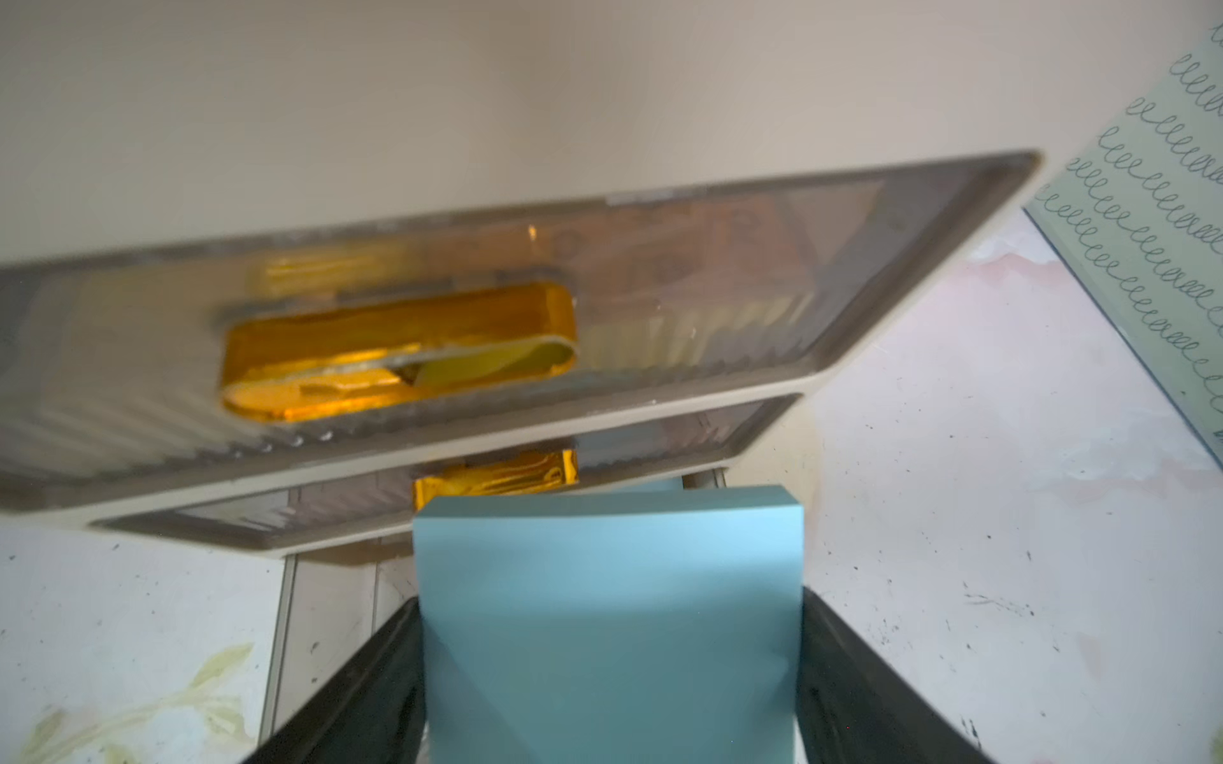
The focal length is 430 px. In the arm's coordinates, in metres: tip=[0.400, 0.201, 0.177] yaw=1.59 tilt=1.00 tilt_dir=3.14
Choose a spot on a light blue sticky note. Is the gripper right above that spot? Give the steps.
Light blue sticky note: at (613, 611)
Going straight down, the gripper lands at: (607, 618)
Error right in the picture ~ 0.000 m
Error up in the picture ~ 0.001 m
Picture right, in the arm's axes = (cos(yaw), sin(yaw)) = (cos(1.59), sin(1.59)) = (-0.019, 1.000)
Picture up, in the arm's axes = (-sin(yaw), cos(yaw)) = (-1.000, -0.019)
Move = error right * picture right + error up * picture up = 0.000 * (-0.019, 1.000) + 0.001 * (-1.000, -0.019) = (-0.001, 0.000) m
Target = tip + move = (0.400, 0.201) + (-0.001, 0.000) = (0.399, 0.201) m
Distance to move = sqrt((-0.001)**2 + 0.000**2) = 0.001 m
Lined up (within 0.02 m)? 0.001 < 0.02, so yes
